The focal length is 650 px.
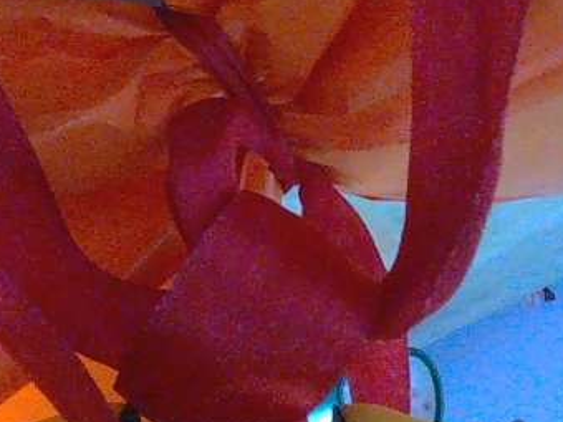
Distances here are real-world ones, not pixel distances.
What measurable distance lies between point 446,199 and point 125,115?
0.128ft

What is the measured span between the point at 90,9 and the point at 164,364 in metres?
0.052

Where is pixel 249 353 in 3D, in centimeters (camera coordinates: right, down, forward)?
(-0.4, 1.6, 7.5)

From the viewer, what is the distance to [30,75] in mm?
87

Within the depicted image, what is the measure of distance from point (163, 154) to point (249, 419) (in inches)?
1.37

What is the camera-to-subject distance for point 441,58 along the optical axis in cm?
6.8

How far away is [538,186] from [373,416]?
58 mm

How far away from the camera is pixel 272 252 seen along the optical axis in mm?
74

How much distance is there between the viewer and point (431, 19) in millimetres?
69

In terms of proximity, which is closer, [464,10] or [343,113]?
[464,10]

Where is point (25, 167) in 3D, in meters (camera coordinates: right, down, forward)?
(-0.028, -0.005, 0.070)

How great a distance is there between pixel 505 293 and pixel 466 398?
137mm

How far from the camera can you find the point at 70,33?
91 millimetres

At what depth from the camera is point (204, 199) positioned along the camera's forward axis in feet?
0.255

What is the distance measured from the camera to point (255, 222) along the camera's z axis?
0.242 ft

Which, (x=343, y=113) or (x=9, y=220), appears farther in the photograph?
(x=343, y=113)

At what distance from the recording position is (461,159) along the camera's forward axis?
2.69 inches

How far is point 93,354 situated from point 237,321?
17 millimetres

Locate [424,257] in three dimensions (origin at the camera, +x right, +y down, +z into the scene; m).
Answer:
(0.015, 0.005, 0.073)

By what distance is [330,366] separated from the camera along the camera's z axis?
0.077 m
